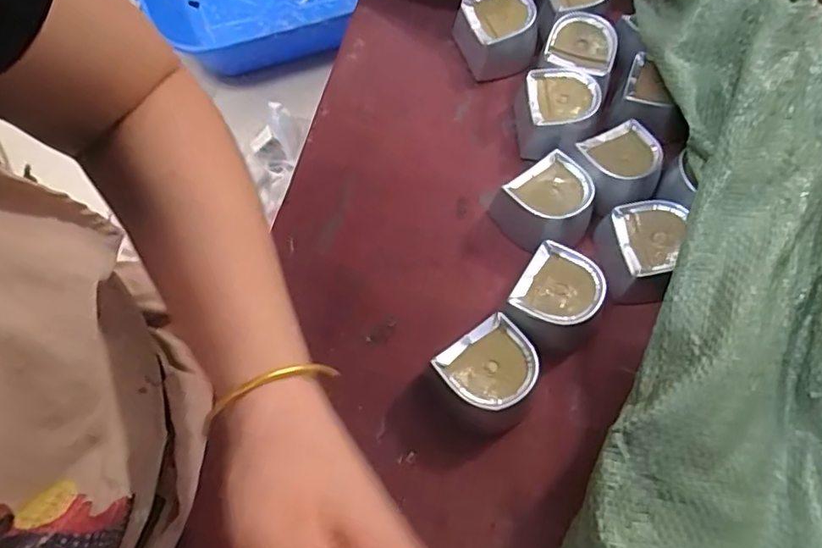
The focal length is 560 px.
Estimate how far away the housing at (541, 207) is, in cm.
41.5
